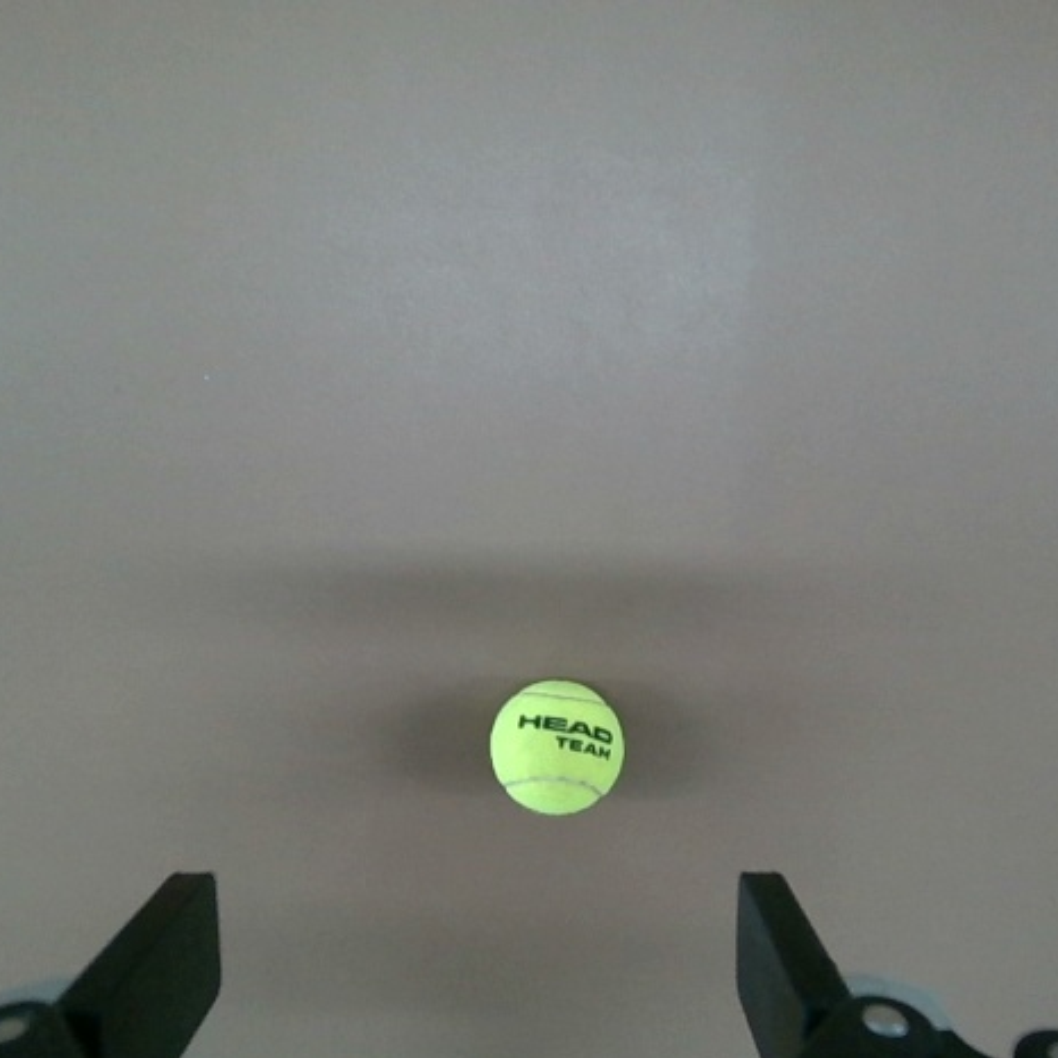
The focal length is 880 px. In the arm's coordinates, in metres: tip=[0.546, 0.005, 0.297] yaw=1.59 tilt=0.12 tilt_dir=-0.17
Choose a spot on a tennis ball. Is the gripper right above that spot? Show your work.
Tennis ball: at (557, 743)
Spot straight below the gripper: (528, 559)
Gap right in the image ≈ 0.014 m
Gap up in the image ≈ -0.076 m
Image right, in the arm's axes = (cos(yaw), sin(yaw)) = (cos(1.59), sin(1.59)) = (-0.019, 1.000)
Image up, in the arm's axes = (-sin(yaw), cos(yaw)) = (-1.000, -0.019)
Move = gap right · image right + gap up · image up = 0.014 · (-0.019, 1.000) + (-0.076) · (-1.000, -0.019) = (0.076, 0.015) m
Goal = tip + move = (0.546, 0.005) + (0.076, 0.015) = (0.622, 0.020) m
Distance to move = √(0.076² + 0.015²) = 0.077 m
Lined up (within 0.02 m)? 0.077 ≥ 0.02, so no
